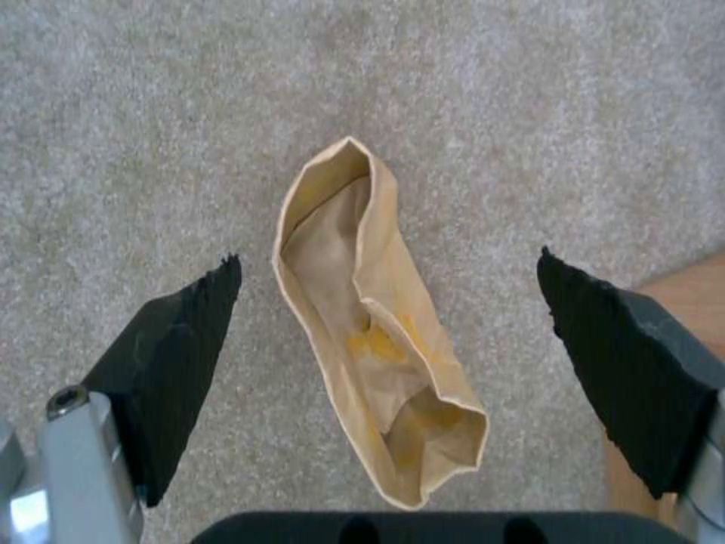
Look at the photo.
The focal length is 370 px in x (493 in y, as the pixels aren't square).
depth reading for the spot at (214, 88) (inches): 10
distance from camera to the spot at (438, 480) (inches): 9
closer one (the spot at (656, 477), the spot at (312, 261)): spot at (656, 477)
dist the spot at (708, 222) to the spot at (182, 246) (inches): 21
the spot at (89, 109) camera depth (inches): 9
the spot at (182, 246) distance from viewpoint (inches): 10
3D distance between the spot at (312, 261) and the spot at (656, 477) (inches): 8
